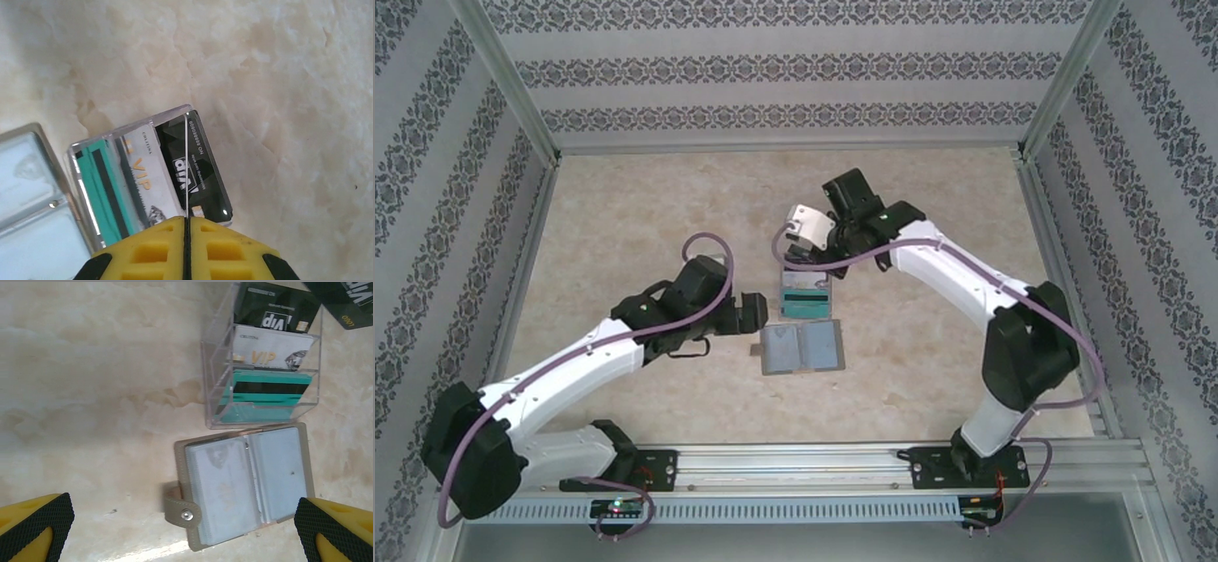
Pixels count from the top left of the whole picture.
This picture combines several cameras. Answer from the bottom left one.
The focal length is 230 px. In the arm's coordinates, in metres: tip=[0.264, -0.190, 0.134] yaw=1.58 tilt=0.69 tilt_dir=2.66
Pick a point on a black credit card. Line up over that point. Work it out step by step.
Black credit card: at (274, 312)
Going straight down, the gripper lands at: (135, 479)
Gap right in the picture ≈ 0.110 m
Gap up in the picture ≈ 0.152 m
Picture right, in the arm's axes = (cos(yaw), sin(yaw)) = (cos(1.58), sin(1.58)) = (-0.009, 1.000)
Picture up, in the arm's axes = (-sin(yaw), cos(yaw)) = (-1.000, -0.009)
Move = gap right × picture right + gap up × picture up = 0.110 × (-0.009, 1.000) + 0.152 × (-1.000, -0.009) = (-0.153, 0.109) m
Target = tip + move = (0.264, -0.190) + (-0.153, 0.109) = (0.111, -0.081) m
Length of the move = √((-0.153)² + 0.109²) = 0.188 m
Lined up already (within 0.02 m)? 0.188 ≥ 0.02, so no
